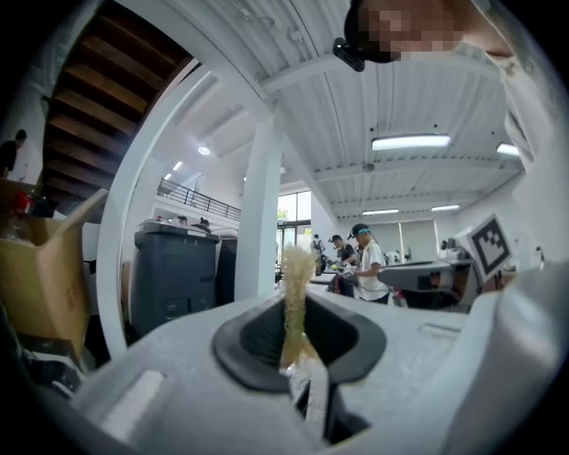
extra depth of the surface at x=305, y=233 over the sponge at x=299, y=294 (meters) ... 6.14
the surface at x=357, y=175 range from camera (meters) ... 2.41
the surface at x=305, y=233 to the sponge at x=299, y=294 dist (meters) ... 6.20
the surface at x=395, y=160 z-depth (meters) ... 2.05
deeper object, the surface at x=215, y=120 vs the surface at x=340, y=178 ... surface at x=215, y=120
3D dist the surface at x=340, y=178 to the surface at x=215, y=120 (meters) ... 4.72
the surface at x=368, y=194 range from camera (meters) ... 3.65
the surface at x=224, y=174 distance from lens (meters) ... 6.26
